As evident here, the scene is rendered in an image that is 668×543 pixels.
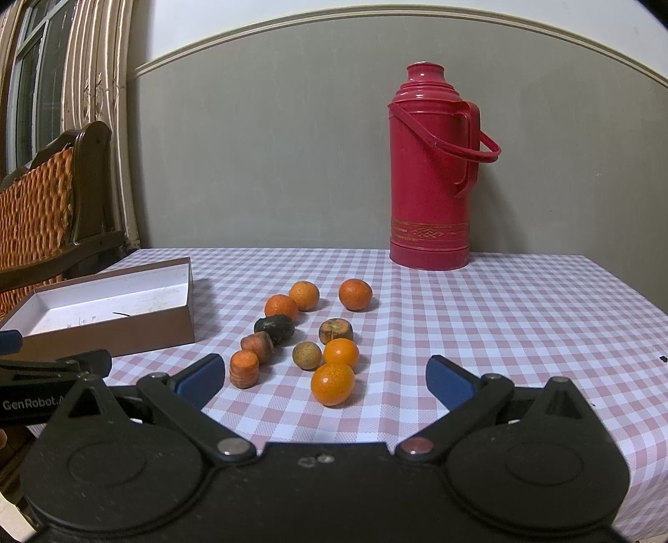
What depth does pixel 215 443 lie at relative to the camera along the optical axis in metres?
0.056

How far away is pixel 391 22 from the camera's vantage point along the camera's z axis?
1.599 ft

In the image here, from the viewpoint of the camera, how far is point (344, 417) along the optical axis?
22.0cm

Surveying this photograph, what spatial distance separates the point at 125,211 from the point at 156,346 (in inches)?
25.43

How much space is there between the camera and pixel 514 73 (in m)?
0.464

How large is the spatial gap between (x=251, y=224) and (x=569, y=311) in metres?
0.671

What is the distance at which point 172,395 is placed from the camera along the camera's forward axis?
0.075 metres

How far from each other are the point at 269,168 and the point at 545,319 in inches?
24.26

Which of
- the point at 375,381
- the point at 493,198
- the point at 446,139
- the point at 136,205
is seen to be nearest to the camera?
the point at 375,381

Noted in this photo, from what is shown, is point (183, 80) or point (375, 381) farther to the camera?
point (183, 80)

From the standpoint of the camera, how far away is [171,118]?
67.3 centimetres

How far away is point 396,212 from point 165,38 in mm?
847

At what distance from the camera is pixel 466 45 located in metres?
0.468

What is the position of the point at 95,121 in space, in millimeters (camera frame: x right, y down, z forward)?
(-641, -450, 599)

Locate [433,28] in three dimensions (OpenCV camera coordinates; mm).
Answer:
(229, -549, 471)

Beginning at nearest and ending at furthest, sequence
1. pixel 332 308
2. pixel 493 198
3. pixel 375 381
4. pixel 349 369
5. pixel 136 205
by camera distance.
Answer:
pixel 349 369 → pixel 375 381 → pixel 332 308 → pixel 493 198 → pixel 136 205

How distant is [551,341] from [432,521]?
34.1 centimetres

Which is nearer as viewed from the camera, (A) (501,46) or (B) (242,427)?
(B) (242,427)

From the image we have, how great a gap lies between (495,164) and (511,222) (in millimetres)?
130

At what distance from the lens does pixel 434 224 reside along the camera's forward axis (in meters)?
0.489

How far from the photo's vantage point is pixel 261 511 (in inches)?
1.56

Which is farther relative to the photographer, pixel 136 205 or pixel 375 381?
pixel 136 205

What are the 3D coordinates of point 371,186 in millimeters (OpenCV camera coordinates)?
(95, -204, 632)
